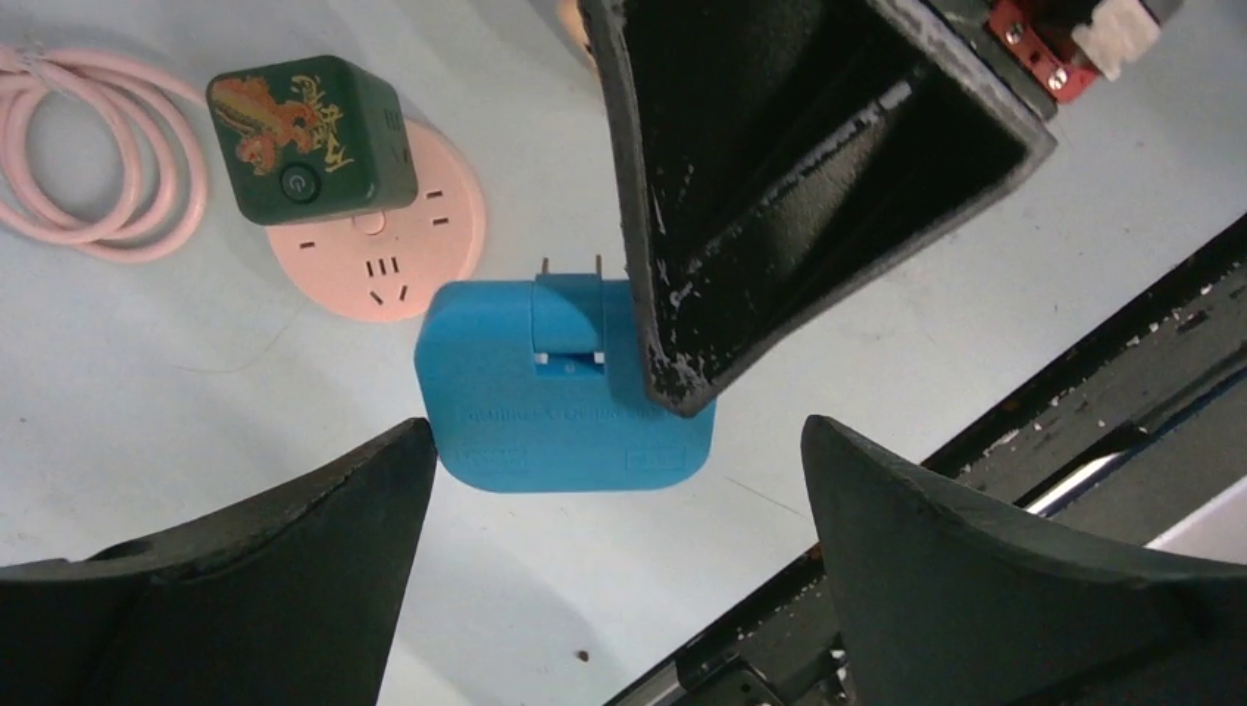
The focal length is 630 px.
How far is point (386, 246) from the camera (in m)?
0.305
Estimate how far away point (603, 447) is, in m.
0.145
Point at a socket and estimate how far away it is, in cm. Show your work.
Position in the image: (369, 264)
Edges: (308, 298), (472, 173)
Size in pixels = sqrt((472 - 308)^2 + (298 - 173)^2) = 206 px
Physical size ≈ 10.2 cm
Depth = focal length * physical size / size in pixels = 630 * 10.2 / 206 = 31.2 cm
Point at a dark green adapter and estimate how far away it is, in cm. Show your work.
Position in the image: (309, 125)
Edges: (223, 156), (403, 123)
Size in pixels = sqrt((403 - 223)^2 + (156 - 123)^2) = 183 px
Physical size ≈ 7.1 cm
Depth = focal length * physical size / size in pixels = 630 * 7.1 / 183 = 24.4 cm
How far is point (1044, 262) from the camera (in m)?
0.348
